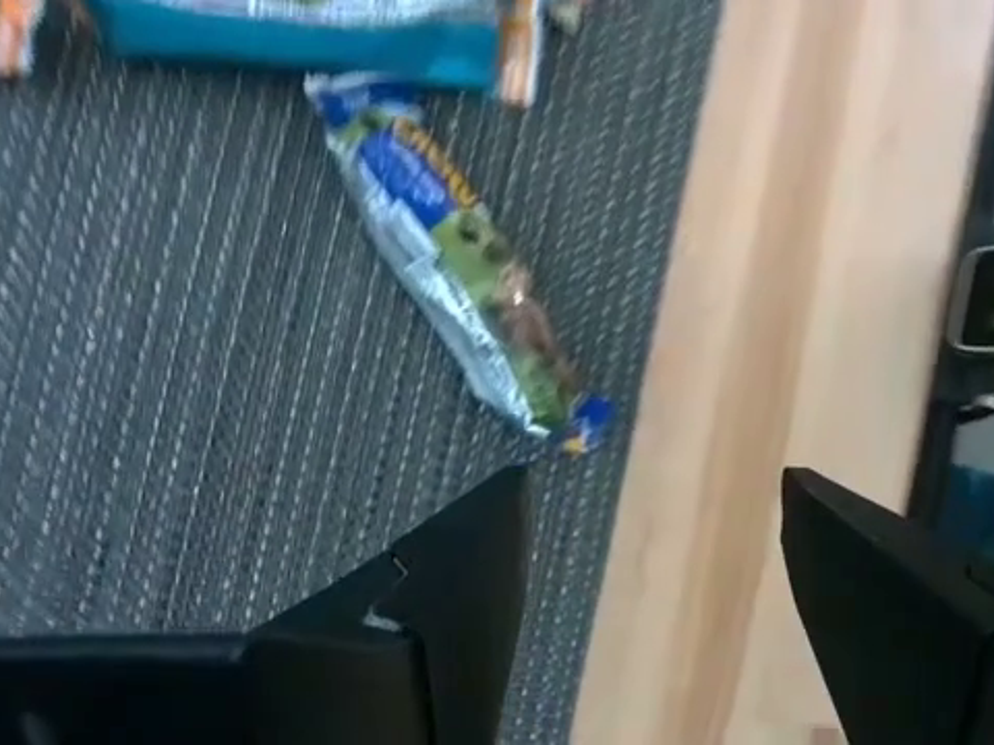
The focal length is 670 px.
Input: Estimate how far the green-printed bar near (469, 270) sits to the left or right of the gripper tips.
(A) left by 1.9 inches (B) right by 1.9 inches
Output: (A) left by 1.9 inches
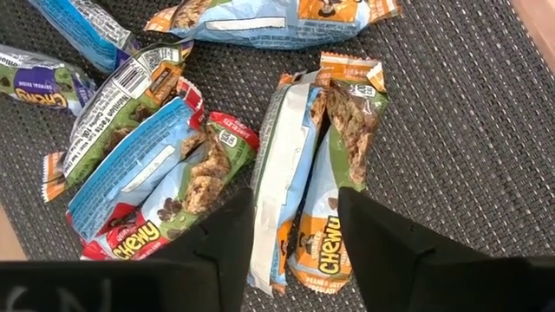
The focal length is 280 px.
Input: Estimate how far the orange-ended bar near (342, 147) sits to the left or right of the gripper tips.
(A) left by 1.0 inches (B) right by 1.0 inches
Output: (B) right by 1.0 inches
